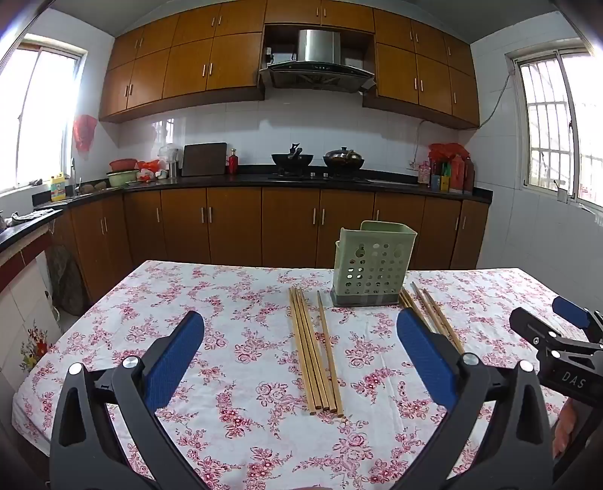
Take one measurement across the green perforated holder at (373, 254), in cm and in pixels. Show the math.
True size ≈ 15.6 cm
Edge pixels: (369, 305), (378, 221)
Apparent size = √((378 - 369)² + (305 - 221)²) = 84 px
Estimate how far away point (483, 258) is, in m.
1.642
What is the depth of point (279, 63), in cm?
127.9
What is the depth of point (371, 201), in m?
1.523
